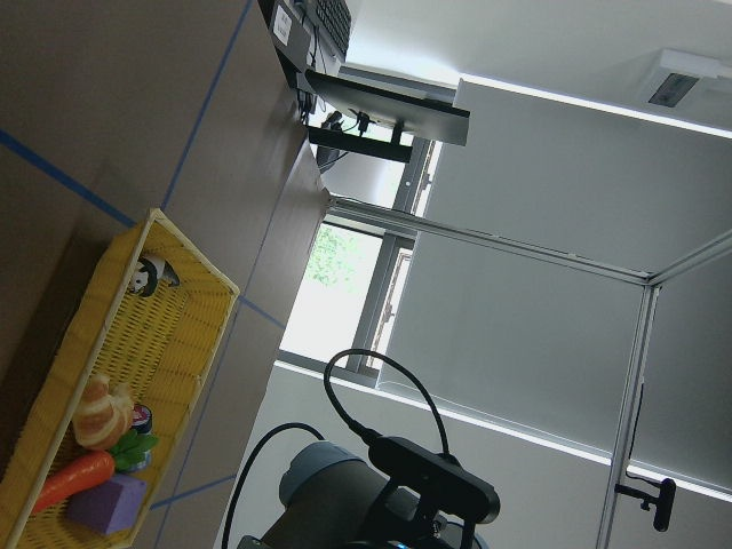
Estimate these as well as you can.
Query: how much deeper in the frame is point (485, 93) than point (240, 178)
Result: 1.84 meters
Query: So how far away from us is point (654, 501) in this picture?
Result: 1.25 meters
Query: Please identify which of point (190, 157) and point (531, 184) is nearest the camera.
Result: Point (190, 157)
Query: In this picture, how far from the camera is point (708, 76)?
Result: 2.21 meters
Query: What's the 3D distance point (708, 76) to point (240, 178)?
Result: 2.21 meters
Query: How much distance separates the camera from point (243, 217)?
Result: 0.96 meters
